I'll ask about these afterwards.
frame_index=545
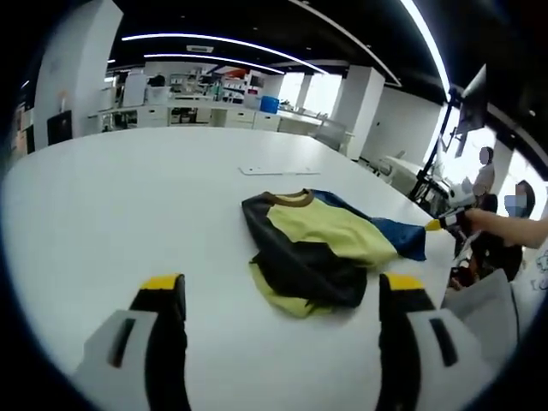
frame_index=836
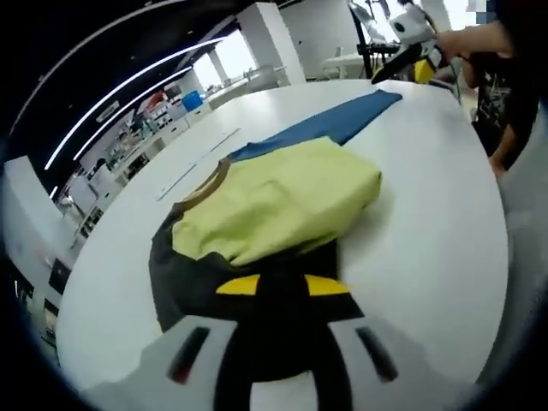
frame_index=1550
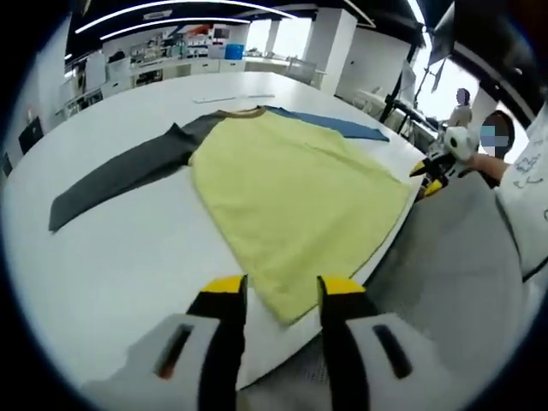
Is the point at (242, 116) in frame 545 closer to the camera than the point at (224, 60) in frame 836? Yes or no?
Yes

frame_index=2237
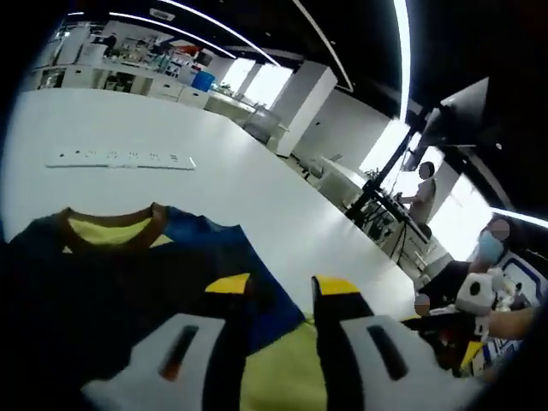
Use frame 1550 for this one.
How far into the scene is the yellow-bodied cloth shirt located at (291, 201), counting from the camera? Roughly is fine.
24 centimetres

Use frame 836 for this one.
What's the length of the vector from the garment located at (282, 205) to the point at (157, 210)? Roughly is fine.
33 centimetres

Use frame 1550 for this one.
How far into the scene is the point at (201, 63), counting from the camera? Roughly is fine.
164 centimetres

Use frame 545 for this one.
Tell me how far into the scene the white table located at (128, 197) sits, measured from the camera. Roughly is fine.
28 centimetres

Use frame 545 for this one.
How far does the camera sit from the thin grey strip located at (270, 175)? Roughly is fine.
54 centimetres

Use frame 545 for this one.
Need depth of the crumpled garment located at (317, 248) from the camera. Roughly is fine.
27 centimetres

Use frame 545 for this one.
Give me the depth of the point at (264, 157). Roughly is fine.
66 centimetres

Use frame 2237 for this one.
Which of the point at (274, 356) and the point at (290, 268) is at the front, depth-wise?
The point at (274, 356)

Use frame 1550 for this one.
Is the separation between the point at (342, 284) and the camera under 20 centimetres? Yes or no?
Yes

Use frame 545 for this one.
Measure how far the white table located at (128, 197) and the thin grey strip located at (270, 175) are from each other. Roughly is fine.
39 centimetres

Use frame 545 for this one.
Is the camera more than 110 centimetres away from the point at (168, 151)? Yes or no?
No

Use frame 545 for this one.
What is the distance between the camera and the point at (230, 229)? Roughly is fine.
30 centimetres

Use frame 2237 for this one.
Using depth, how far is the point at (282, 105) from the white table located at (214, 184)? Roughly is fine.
420 centimetres

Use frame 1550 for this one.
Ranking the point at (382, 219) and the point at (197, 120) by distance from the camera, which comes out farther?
The point at (197, 120)

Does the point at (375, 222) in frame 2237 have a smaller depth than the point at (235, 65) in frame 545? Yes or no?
Yes

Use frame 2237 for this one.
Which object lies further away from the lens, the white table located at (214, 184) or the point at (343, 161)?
The point at (343, 161)

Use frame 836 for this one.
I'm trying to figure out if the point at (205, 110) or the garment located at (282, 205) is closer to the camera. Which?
The garment located at (282, 205)

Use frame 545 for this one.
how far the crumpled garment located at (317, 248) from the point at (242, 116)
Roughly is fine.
234 centimetres

